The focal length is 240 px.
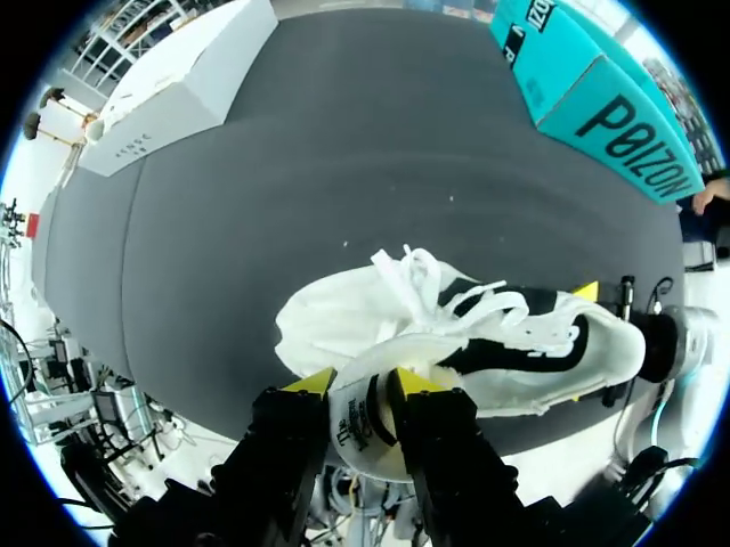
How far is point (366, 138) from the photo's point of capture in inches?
8.30

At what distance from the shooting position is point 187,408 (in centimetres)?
21.8

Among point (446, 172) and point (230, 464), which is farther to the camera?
point (446, 172)

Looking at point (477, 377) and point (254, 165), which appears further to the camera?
point (254, 165)

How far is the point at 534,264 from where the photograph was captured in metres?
0.199

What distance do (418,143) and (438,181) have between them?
47 mm

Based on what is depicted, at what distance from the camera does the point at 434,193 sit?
206 millimetres

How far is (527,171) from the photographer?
201 mm

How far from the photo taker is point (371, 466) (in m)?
0.083

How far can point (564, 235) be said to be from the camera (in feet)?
0.646

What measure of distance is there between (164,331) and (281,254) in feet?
0.644

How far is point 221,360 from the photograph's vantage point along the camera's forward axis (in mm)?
215

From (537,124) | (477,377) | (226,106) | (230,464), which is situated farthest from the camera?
(226,106)

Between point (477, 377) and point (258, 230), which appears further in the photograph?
point (258, 230)

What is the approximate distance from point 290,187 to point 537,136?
298mm

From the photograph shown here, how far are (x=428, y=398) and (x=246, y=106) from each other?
348 mm

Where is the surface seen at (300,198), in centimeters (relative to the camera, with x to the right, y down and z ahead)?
(-6.1, -7.6, 21.3)

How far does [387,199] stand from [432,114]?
118 mm

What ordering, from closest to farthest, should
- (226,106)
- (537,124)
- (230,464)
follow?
(230,464), (537,124), (226,106)

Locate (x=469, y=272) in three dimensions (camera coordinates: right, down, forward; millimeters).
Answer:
(93, -6, 203)

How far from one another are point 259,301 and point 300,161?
14.3 centimetres

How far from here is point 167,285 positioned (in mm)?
221

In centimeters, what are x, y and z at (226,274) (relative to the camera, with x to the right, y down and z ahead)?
(-14.1, -0.6, 21.6)
